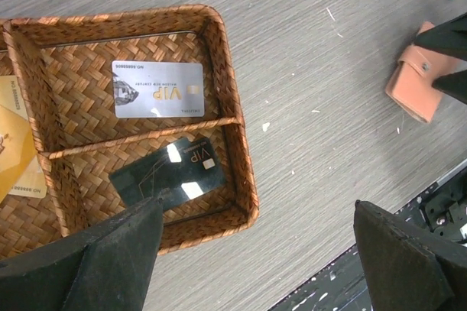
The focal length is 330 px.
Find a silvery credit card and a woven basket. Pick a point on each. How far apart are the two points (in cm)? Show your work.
Silvery credit card: at (158, 86), depth ≈ 32.5 cm
Woven basket: at (56, 51), depth ≈ 29.6 cm
Offset in the image plane ≈ 8.7 cm
Depth offset = 32.5 - 29.6 = 2.9 cm
Straight-line distance = √(offset in the image plane² + depth offset²) = √(8.7² + 2.9²) = 9.2 cm
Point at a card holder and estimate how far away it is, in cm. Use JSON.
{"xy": [423, 65], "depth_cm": 40.4}
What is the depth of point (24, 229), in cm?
30.0
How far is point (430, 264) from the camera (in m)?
0.081
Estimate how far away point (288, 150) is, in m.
0.382
